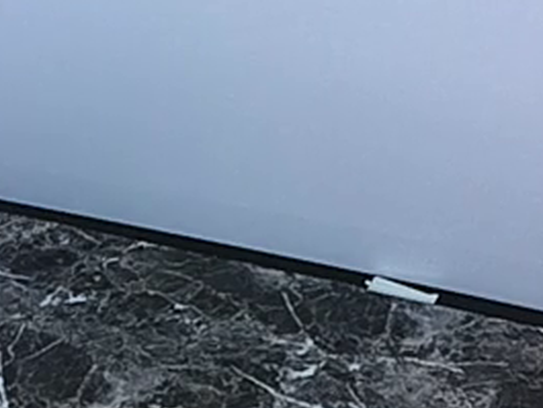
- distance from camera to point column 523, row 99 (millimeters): 486
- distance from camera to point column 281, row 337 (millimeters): 563
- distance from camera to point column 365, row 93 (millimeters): 531
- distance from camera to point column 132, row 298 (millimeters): 605
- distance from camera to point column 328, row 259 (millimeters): 650
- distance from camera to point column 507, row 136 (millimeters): 509
